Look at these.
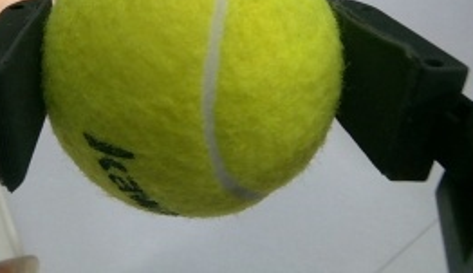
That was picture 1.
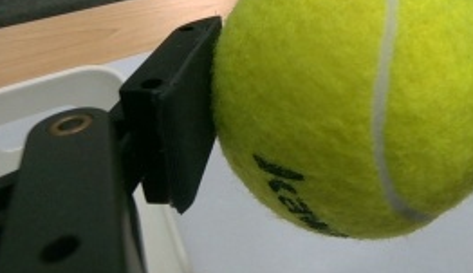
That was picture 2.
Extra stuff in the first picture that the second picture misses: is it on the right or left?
right

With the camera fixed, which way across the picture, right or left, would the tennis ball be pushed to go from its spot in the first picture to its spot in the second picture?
right

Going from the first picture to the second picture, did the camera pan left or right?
left

